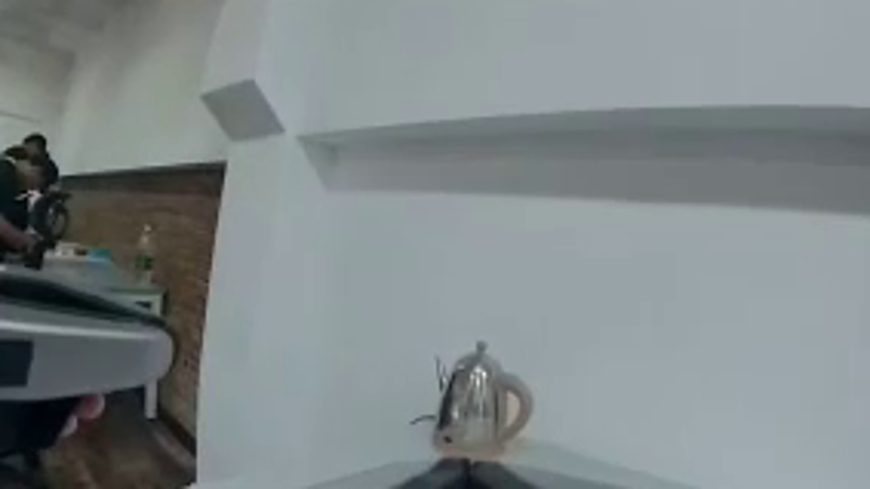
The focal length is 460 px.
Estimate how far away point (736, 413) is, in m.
0.710
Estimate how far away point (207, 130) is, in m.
1.751
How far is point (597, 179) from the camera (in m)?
0.902
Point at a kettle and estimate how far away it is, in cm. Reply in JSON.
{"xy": [474, 395], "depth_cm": 87.7}
